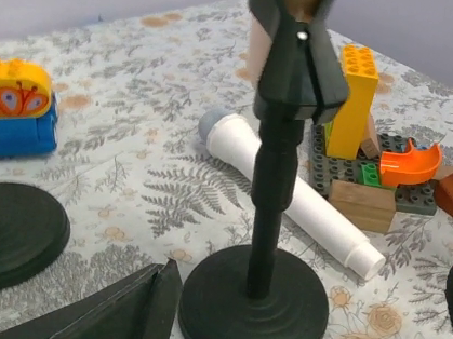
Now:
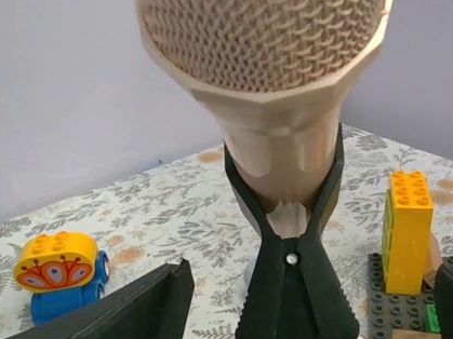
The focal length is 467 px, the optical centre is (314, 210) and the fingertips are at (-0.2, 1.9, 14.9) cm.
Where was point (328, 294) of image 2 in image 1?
[327, 74]
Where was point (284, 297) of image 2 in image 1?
[295, 64]
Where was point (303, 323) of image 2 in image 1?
[308, 87]
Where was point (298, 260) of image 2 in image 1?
[308, 37]
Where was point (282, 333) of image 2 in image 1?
[292, 89]
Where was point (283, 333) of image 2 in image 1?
[293, 89]
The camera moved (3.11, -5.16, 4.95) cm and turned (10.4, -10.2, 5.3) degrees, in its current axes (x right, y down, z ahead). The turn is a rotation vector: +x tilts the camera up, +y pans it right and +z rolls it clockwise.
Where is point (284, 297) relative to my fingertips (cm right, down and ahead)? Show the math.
Same point in image 1: (295, 64)
Lens distortion: small
Without the rotation = (295, 64) rotated by (-10.4, 10.2, -5.3) degrees = (369, 151)
Parallax in y = 151 − 297 = -146 px
Pixels from centre = 151 − 210 = -59 px
Depth = (focal length × move down − pixels from centre × move ahead) ÷ parallax = (467 × (-5.16) − (-59) × 4.95) ÷ (-146) = (-2409.72 − (-292.05)) ÷ (-146) = -2117.67 ÷ (-146) = 14.5 cm
Right of the camera = (x − centre x) × depth ÷ focal length = (284 − 314) × 14.5 ÷ 467 = -0.9 cm
Down from the camera = (y − centre y) × depth ÷ focal length = (297 − 210) × 14.5 ÷ 467 = 2.7 cm
Offset = (right, down, depth) − fingertips = (-0.9, 2.7, 14.5) − (-0.2, 1.9, 14.9) = (-0.7, 0.8, -0.4) cm
If I closed now, would that point be between the fingertips? yes
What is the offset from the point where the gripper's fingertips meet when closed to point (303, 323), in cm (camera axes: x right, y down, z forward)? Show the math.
Same point in image 1: (308, 87)
Lens distortion: small
Without the rotation = (308, 87) rotated by (-10.4, 10.2, -5.3) degrees = (384, 171)
Parallax in y = 171 − 323 = -152 px
Pixels from centre = 171 − 210 = -39 px
Depth = (focal length × move down − pixels from centre × move ahead) ÷ parallax = (467 × (-5.16) − (-39) × 4.95) ÷ (-152) = (-2409.72 − (-193.05)) ÷ (-152) = -2216.67 ÷ (-152) = 14.6 cm
Right of the camera = (x − centre x) × depth ÷ focal length = (303 − 314) × 14.6 ÷ 467 = -0.3 cm
Down from the camera = (y − centre y) × depth ÷ focal length = (323 − 210) × 14.6 ÷ 467 = 3.5 cm
Offset = (right, down, depth) − fingertips = (-0.3, 3.5, 14.6) − (-0.2, 1.9, 14.9) = (-0.1, 1.6, -0.3) cm
If I closed now, would that point be between the fingertips? yes
